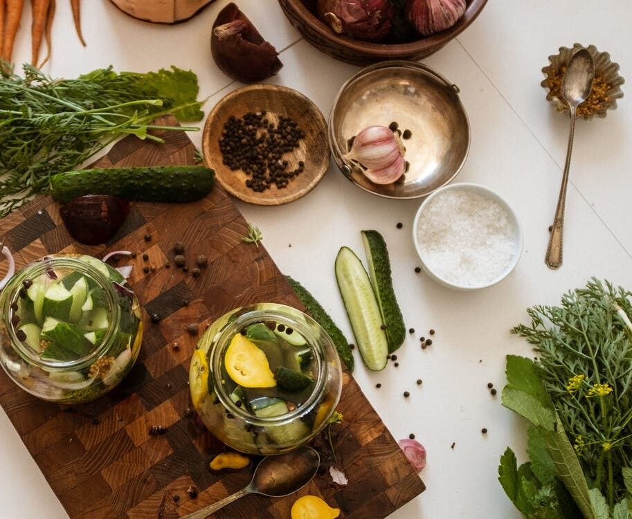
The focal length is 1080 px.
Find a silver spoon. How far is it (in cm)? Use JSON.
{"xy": [573, 98], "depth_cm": 90.2}
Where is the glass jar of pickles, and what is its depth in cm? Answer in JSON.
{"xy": [265, 379], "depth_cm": 71.2}
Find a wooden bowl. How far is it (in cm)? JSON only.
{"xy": [274, 109], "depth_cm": 89.3}
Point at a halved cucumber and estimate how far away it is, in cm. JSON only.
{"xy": [361, 309], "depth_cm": 87.2}
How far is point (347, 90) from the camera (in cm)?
88.4
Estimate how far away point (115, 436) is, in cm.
80.1
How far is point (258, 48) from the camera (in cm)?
86.0
